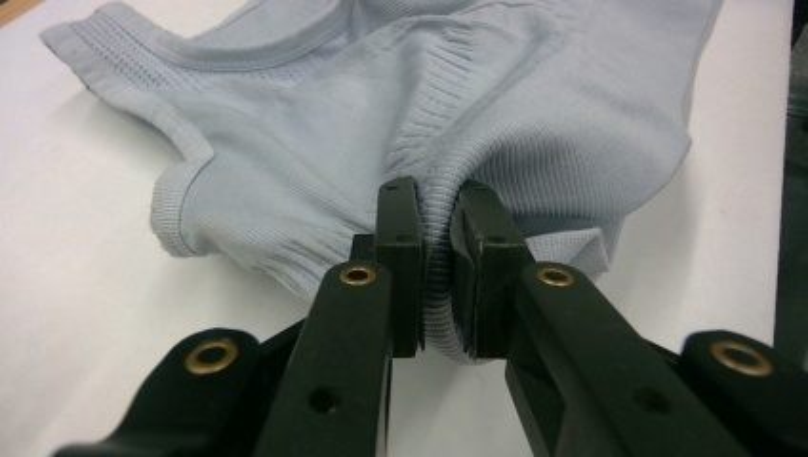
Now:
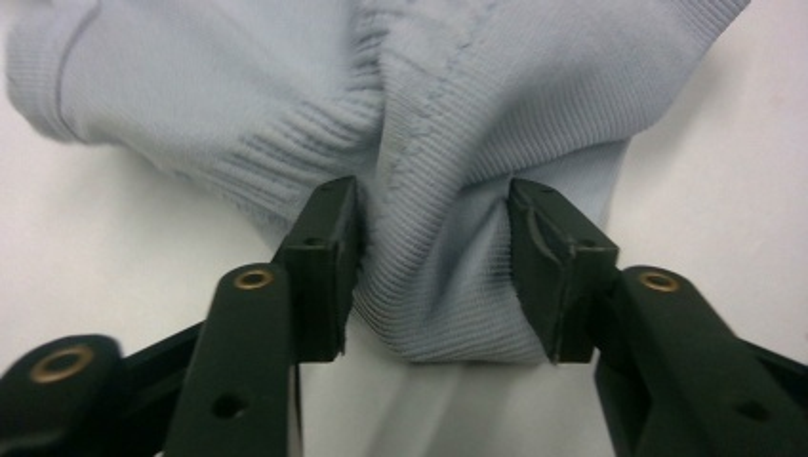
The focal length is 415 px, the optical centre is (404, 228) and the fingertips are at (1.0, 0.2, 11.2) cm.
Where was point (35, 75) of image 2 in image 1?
[168, 205]
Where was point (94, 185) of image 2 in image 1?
[198, 291]
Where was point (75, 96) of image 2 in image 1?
[190, 216]
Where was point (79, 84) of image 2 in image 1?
[193, 207]
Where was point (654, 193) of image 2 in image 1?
[633, 291]
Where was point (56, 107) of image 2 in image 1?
[178, 227]
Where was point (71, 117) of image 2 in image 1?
[186, 231]
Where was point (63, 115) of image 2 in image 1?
[182, 231]
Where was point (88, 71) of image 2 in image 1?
[200, 198]
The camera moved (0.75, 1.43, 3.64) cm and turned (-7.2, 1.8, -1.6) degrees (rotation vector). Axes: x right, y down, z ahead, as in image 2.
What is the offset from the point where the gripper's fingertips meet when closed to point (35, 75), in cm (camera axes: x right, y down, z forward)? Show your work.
Same point in image 1: (168, 205)
Lens distortion: small
Corrected for the turn = (168, 205) rotated by (7.2, -1.8, 1.6) degrees = (148, 144)
Parallax in x = 148 - 35 = 113 px
Pixels from centre = 148 - 404 = -256 px
Depth = (focal length × move right - pixels from centre × move ahead) / parallax = (415 × 0.75 - (-256) × 3.64) / 113 = (311.25 - (-931.84)) / 113 = 1243.09 / 113 = 11.0 cm
Right of the camera = (x - centre x) × depth / focal length = (35 - 404) × 11.0 / 415 = -9.8 cm
Down from the camera = (y - centre y) × depth / focal length = (75 - 228) × 11.0 / 415 = -4.1 cm
From the fingertips = (right, down, depth) - fingertips = (-9.8, -4.1, 11.0) - (1.0, 0.2, 11.2) = (-10.8, -4.3, -0.2) cm
Would the fingertips close on that exact spot? no
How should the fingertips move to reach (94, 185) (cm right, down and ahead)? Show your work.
Same point in image 1: (198, 291)
Lens distortion: small
Corrected for the turn = (198, 291) rotated by (7.2, -1.8, 1.6) degrees = (183, 233)
Parallax in x = 183 - 94 = 89 px
Pixels from centre = 183 - 404 = -221 px
Depth = (focal length × move right - pixels from centre × move ahead) / parallax = (415 × 0.75 - (-221) × 3.64) / 89 = (311.25 - (-804.44)) / 89 = 1115.69 / 89 = 12.5 cm
Right of the camera = (x - centre x) × depth / focal length = (94 - 404) × 12.5 / 415 = -9.3 cm
Down from the camera = (y - centre y) × depth / focal length = (185 - 228) × 12.5 / 415 = -1.3 cm
From the fingertips = (right, down, depth) - fingertips = (-9.3, -1.3, 12.5) - (1.0, 0.2, 11.2) = (-10.3, -1.5, 1.3) cm
Would the fingertips close on that exact spot? no
